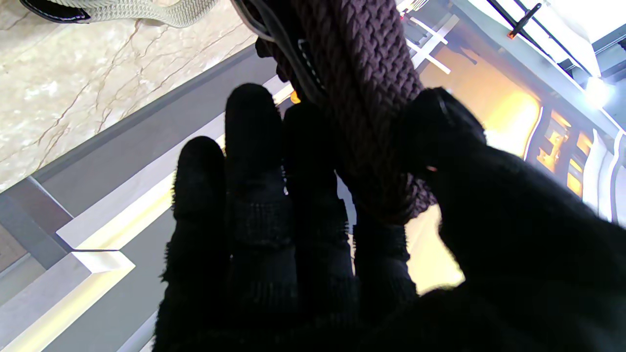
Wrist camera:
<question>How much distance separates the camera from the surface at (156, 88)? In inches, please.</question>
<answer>About 16.2 inches from the camera.</answer>
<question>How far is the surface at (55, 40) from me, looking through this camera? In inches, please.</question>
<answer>That's 9.6 inches.</answer>
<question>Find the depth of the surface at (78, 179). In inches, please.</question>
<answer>The surface at (78, 179) sits about 13.9 inches away.</answer>
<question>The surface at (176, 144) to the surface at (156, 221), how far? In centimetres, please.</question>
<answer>Looks like 12.2 centimetres.</answer>
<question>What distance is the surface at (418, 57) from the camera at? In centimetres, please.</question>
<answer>The camera is 71.0 centimetres from the surface at (418, 57).</answer>
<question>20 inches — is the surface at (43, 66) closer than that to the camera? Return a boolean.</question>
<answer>true</answer>
